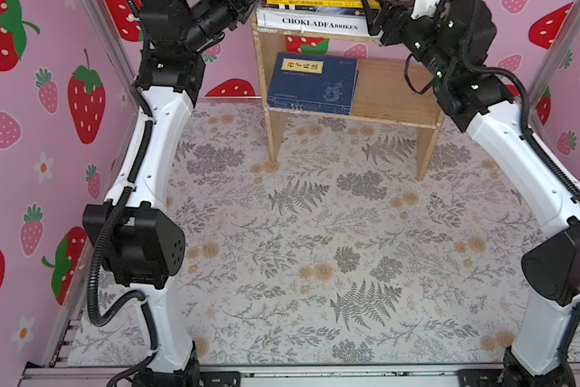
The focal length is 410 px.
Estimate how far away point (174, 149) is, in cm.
57.9
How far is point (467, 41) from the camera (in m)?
0.550
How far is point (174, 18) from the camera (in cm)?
57.4
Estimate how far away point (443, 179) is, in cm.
106.7
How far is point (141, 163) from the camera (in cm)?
52.2
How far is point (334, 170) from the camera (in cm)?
108.4
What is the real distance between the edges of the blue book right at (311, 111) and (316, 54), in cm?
13.8
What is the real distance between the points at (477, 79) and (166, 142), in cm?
44.5
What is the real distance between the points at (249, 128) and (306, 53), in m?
0.268
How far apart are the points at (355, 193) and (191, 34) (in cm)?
58.1
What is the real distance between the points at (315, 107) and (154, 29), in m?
0.403
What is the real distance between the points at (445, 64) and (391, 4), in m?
0.122
